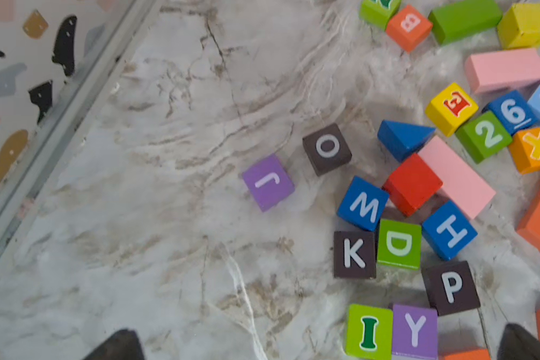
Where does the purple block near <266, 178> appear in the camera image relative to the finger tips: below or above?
The purple block near <266, 178> appears above the finger tips in the camera image.
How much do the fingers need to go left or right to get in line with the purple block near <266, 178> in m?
Centering the tool tip on the purple block near <266, 178> calls for a sideways translation of 0.039m left.
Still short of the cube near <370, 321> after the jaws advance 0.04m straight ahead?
Yes
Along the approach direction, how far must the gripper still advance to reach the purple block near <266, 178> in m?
The approach depth from the fingertips to the purple block near <266, 178> is about 0.166m.
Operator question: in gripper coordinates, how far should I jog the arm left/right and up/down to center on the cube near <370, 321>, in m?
To line the gripper up with the cube near <370, 321> in its own frame, it should move 0.032m right and 0.114m down.
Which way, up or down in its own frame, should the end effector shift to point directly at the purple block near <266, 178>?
In the gripper's own frame, pointing straight at the purple block near <266, 178> requires the gripper to move down.
